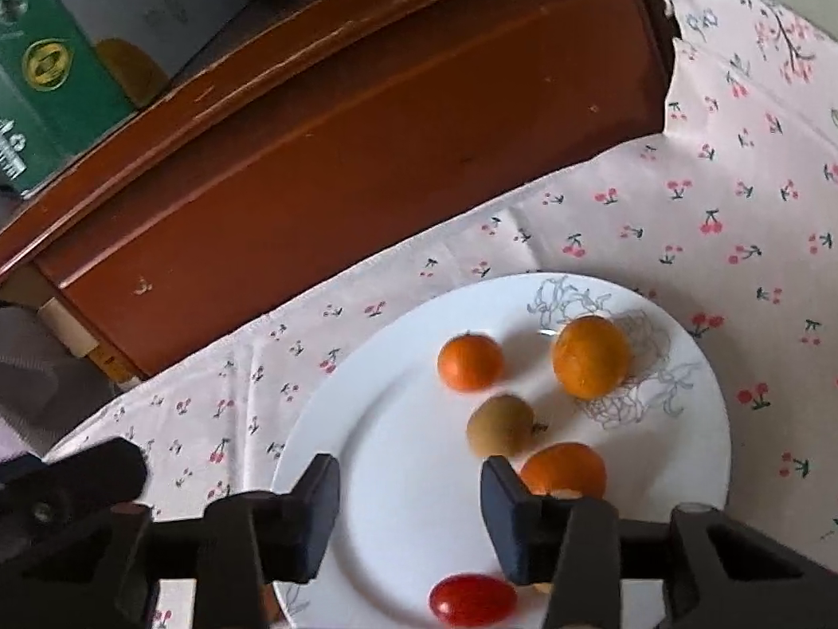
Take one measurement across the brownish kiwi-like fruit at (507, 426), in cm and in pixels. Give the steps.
Real size ~ 2.7 cm
Edge pixels: (467, 426), (534, 426)
Size in the image = 534 - 467 = 67 px
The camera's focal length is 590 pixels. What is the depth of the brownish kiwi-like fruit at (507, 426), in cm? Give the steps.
Depth = focal length * real size / size in the image = 590 * 2.7 / 67 = 23.8 cm
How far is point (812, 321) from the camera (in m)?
0.212
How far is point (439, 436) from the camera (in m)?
0.268
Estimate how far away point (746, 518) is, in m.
0.179
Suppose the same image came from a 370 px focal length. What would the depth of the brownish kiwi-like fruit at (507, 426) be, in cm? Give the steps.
Depth = focal length * real size / size in the image = 370 * 2.7 / 67 = 14.9 cm
